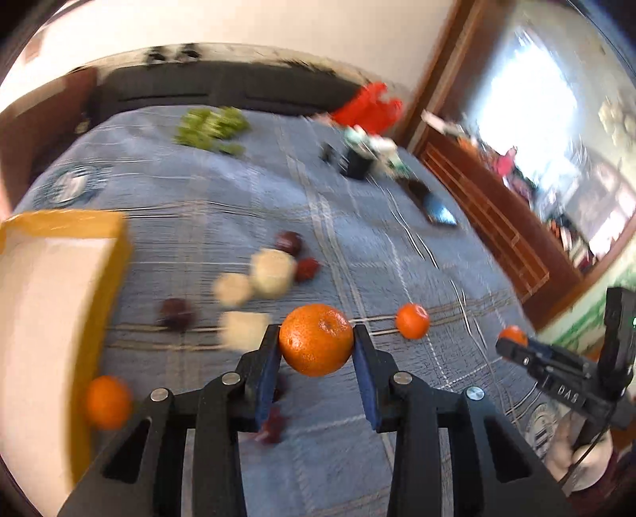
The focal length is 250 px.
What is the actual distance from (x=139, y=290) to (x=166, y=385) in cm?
8.7

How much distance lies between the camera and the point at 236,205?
272 millimetres

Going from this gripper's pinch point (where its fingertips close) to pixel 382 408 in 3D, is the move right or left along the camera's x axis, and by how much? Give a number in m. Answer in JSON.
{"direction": "right", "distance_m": 0.021}

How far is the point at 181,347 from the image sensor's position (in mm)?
156

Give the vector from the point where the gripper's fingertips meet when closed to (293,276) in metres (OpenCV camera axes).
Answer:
(-0.021, -0.027, 0.093)

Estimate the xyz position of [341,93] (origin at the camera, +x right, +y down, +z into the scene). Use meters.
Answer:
(0.147, -1.051, 1.202)

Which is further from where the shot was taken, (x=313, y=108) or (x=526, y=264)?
(x=313, y=108)

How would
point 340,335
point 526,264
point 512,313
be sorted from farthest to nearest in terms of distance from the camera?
point 526,264, point 512,313, point 340,335

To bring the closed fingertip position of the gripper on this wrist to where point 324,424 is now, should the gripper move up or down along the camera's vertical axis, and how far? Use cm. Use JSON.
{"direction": "down", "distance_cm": 7.7}

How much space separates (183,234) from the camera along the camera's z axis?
0.735 feet

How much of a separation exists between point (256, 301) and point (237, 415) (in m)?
0.144

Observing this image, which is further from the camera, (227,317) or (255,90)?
(255,90)

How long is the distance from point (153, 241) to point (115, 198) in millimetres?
112

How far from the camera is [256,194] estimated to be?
29.5 cm

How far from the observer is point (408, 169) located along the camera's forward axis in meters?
0.522

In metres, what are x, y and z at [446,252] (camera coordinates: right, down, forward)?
(0.197, -0.023, 0.333)

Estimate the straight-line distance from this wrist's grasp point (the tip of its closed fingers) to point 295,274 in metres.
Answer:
0.099

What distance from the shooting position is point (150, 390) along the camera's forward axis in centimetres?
12.6

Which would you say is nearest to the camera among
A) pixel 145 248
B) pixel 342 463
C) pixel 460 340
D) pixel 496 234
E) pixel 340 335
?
pixel 340 335

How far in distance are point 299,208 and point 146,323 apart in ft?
0.699

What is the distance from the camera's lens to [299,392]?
163 millimetres

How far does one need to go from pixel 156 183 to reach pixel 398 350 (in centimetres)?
34.5

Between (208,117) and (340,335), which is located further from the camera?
(208,117)

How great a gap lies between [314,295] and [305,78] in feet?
4.667

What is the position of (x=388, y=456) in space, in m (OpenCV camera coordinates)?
(0.054, 0.143, 0.138)

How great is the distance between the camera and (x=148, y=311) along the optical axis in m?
0.163

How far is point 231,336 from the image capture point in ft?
0.505
